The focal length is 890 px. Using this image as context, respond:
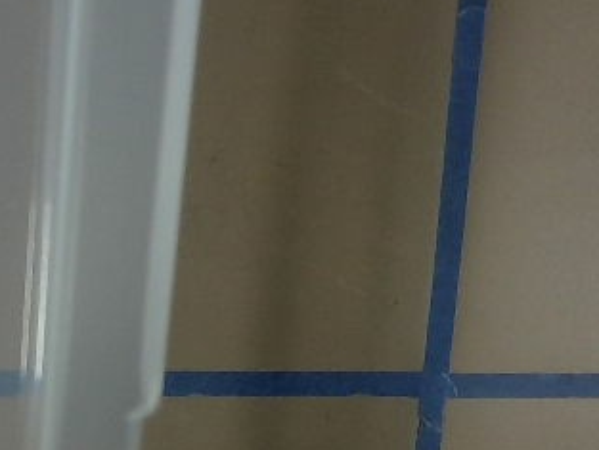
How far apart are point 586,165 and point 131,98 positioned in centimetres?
16.7

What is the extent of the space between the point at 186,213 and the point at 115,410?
3.11 inches

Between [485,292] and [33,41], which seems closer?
[33,41]

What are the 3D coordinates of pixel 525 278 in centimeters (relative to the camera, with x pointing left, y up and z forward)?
(-8.4, -2.0, 34.4)

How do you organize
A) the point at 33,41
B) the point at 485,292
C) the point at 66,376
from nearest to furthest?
the point at 33,41 < the point at 66,376 < the point at 485,292

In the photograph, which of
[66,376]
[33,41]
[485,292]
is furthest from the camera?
[485,292]

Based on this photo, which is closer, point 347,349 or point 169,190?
point 169,190

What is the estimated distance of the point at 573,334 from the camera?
352 mm

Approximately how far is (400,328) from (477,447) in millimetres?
60

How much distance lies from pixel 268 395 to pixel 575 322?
0.12m

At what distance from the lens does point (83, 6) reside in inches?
11.56

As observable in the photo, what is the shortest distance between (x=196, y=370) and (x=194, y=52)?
4.53 inches

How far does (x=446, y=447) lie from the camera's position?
1.155 feet

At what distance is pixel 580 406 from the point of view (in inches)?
14.14

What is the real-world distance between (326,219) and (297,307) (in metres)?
0.03

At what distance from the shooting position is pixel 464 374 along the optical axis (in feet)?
1.14

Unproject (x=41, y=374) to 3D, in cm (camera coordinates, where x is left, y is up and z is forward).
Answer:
(9.4, -5.4, 31.6)

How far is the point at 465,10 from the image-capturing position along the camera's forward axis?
319mm

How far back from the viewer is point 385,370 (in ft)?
1.12

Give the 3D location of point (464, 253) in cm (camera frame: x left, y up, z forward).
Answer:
(-6.0, -1.1, 33.7)

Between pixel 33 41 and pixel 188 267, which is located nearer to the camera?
pixel 33 41

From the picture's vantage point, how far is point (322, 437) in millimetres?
342

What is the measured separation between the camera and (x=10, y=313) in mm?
309
